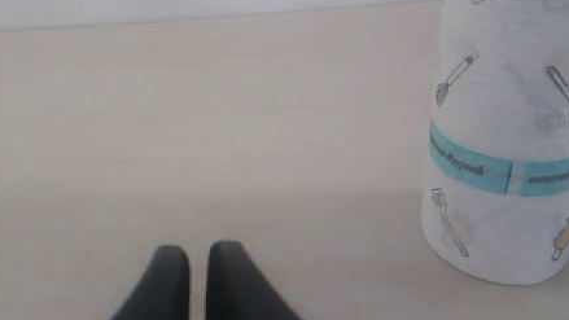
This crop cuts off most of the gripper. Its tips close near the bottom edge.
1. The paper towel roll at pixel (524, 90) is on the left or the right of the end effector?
right
